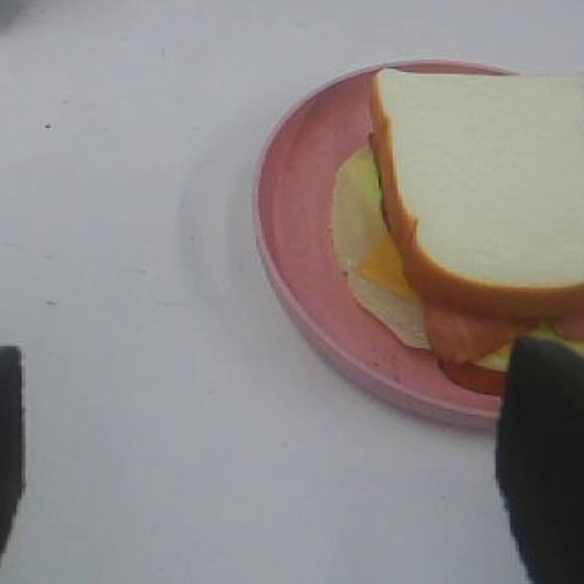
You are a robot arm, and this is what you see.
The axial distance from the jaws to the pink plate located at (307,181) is 0.320 m.
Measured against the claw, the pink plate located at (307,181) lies right.
